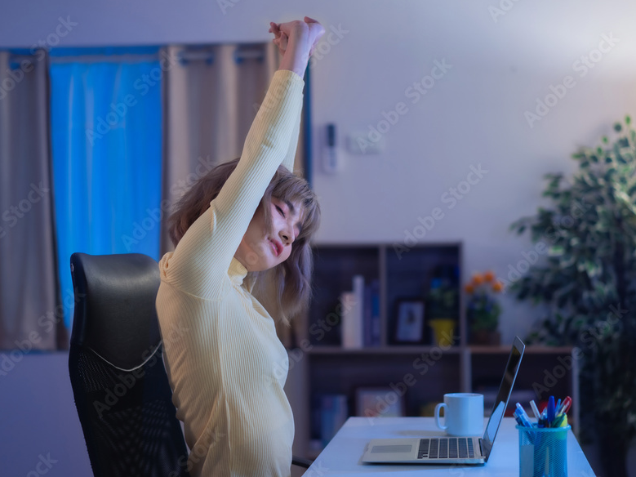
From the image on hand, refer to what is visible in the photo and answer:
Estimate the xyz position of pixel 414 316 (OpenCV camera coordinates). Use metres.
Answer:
(0.43, 0.35, 3.17)

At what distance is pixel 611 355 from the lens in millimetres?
2981

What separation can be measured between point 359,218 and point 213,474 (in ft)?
6.82

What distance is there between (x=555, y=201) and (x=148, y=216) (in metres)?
1.95

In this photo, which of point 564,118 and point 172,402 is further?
point 564,118

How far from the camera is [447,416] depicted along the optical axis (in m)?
1.73

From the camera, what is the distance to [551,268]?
123 inches

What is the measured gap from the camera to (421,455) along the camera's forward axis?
1521 millimetres

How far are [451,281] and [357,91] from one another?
1024 mm

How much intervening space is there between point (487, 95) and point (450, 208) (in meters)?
0.57

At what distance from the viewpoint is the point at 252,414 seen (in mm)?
1424

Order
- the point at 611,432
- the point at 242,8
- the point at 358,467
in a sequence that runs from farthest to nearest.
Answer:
the point at 242,8, the point at 611,432, the point at 358,467

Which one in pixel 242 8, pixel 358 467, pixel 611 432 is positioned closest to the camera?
pixel 358 467

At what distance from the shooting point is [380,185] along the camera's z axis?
3394 mm

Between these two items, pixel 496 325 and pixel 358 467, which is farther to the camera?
pixel 496 325

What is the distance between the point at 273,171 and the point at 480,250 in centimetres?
216

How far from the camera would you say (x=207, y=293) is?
1.32m

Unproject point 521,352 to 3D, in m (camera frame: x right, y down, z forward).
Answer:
(0.42, 0.23, 1.45)

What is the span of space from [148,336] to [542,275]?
209 cm

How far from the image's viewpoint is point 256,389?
1439 mm

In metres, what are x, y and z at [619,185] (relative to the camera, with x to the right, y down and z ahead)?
(1.27, -0.23, 2.95)

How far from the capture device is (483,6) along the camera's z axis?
3341mm
